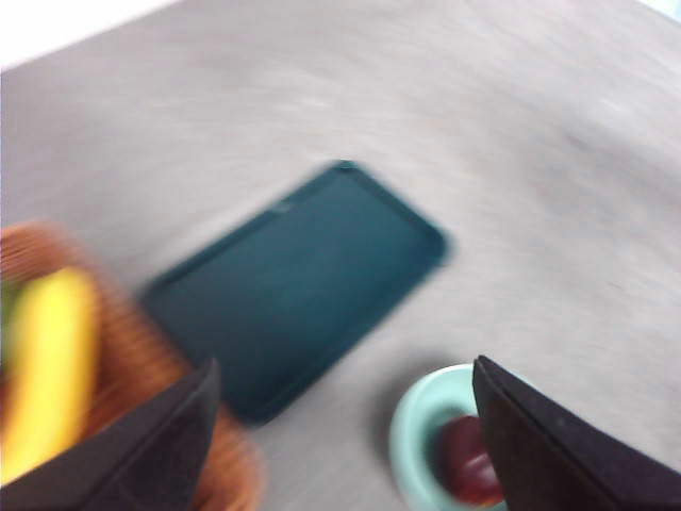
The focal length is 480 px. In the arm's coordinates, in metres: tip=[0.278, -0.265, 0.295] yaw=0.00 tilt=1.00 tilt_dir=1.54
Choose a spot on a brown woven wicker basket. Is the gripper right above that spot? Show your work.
Brown woven wicker basket: at (140, 364)
Where the gripper would land: below the image
Gap right in the image ≈ -0.141 m
Gap up in the image ≈ 0.098 m
Image right, in the arm's axes = (cos(yaw), sin(yaw)) = (cos(0.00), sin(0.00)) = (1.000, 0.000)
Image up, in the arm's axes = (-sin(yaw), cos(yaw)) = (0.000, 1.000)
Move = gap right · image right + gap up · image up = -0.141 · (1.000, 0.000) + 0.098 · (0.000, 1.000) = (-0.141, 0.098) m
Goal = tip + move = (0.278, -0.265) + (-0.141, 0.098) = (0.137, -0.167) m
Length of the move = √((-0.141)² + 0.098²) = 0.172 m
Lined up (within 0.02 m)? 0.172 ≥ 0.02, so no
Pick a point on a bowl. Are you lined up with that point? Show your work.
Bowl: at (441, 396)
Where the gripper would land: below the image
Gap right in the image ≈ 0.081 m
Gap up in the image ≈ 0.089 m
Image right, in the arm's axes = (cos(yaw), sin(yaw)) = (cos(0.00), sin(0.00)) = (1.000, 0.000)
Image up, in the arm's axes = (-sin(yaw), cos(yaw)) = (0.000, 1.000)
Move = gap right · image right + gap up · image up = 0.081 · (1.000, 0.000) + 0.089 · (0.000, 1.000) = (0.081, 0.089) m
Goal = tip + move = (0.278, -0.265) + (0.081, 0.089) = (0.359, -0.176) m
Length of the move = √(0.081² + 0.089²) = 0.120 m
Lined up (within 0.02 m)? 0.120 ≥ 0.02, so no
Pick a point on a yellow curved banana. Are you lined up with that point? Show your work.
Yellow curved banana: at (53, 325)
Where the gripper would land: below the image
Gap right in the image ≈ -0.199 m
Gap up in the image ≈ 0.117 m
Image right, in the arm's axes = (cos(yaw), sin(yaw)) = (cos(0.00), sin(0.00)) = (1.000, 0.000)
Image up, in the arm's axes = (-sin(yaw), cos(yaw)) = (0.000, 1.000)
Move = gap right · image right + gap up · image up = -0.199 · (1.000, 0.000) + 0.117 · (0.000, 1.000) = (-0.199, 0.117) m
Goal = tip + move = (0.278, -0.265) + (-0.199, 0.117) = (0.079, -0.148) m
Length of the move = √((-0.199)² + 0.117²) = 0.231 m
Lined up (within 0.02 m)? 0.231 ≥ 0.02, so no
